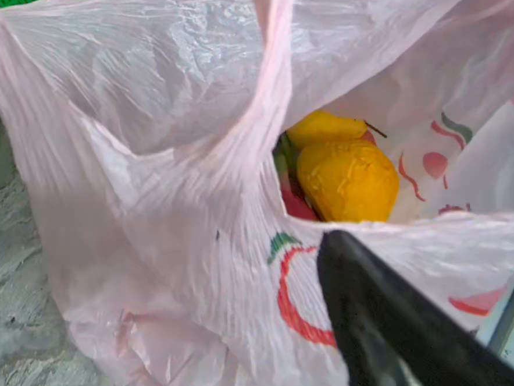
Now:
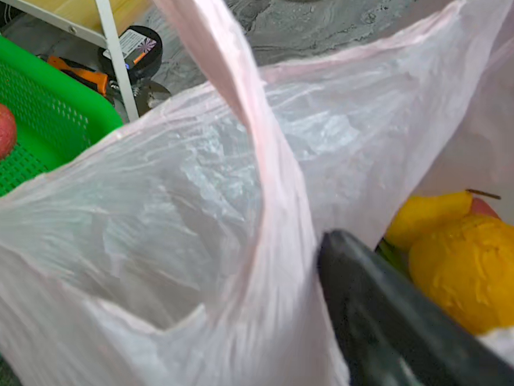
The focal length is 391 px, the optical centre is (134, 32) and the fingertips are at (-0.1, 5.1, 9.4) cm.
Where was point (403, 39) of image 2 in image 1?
out of view
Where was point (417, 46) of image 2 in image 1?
out of view
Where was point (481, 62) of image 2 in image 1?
[426, 27]
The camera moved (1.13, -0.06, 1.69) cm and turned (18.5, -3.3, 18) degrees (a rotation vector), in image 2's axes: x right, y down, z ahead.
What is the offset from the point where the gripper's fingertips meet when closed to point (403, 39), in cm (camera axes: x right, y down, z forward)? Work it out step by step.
In image 1: out of view, so can't triangulate
Depth: about 13.4 cm
Right of the camera = (x - centre x) * depth / focal length = (403 - 134) * 13.4 / 391 = 9.2 cm
Down from the camera = (y - centre y) * depth / focal length = (39 - 32) * 13.4 / 391 = 0.2 cm
From the fingertips = (right, down, depth) - fingertips = (9.2, 0.2, 13.4) - (-0.1, 5.1, 9.4) = (9.3, -4.9, 4.0) cm
Would closing now pinch that exact spot? no
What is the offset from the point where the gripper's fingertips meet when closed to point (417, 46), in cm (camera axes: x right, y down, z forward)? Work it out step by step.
In image 1: out of view, so can't triangulate
Depth: about 13.3 cm
Right of the camera = (x - centre x) * depth / focal length = (417 - 134) * 13.3 / 391 = 9.6 cm
Down from the camera = (y - centre y) * depth / focal length = (46 - 32) * 13.3 / 391 = 0.5 cm
From the fingertips = (right, down, depth) - fingertips = (9.6, 0.5, 13.3) - (-0.1, 5.1, 9.4) = (9.7, -4.6, 3.9) cm
Would closing now pinch that exact spot? no
